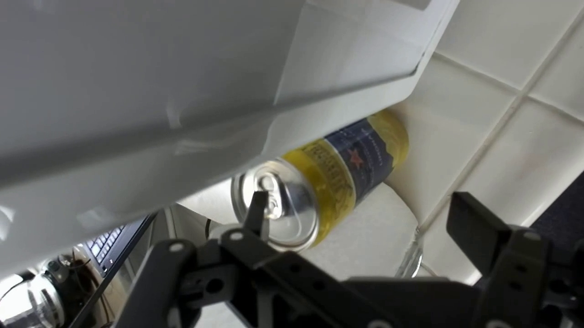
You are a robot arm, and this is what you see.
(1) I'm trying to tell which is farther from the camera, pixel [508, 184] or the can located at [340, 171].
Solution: Pixel [508, 184].
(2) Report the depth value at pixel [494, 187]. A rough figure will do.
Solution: 24 cm.
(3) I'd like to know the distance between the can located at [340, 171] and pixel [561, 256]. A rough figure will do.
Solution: 9 cm.
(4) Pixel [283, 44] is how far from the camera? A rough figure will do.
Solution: 8 cm.
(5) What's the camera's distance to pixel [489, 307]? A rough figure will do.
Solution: 7 cm.
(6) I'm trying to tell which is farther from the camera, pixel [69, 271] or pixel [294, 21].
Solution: Pixel [69, 271].
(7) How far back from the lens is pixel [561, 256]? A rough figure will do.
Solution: 11 cm.
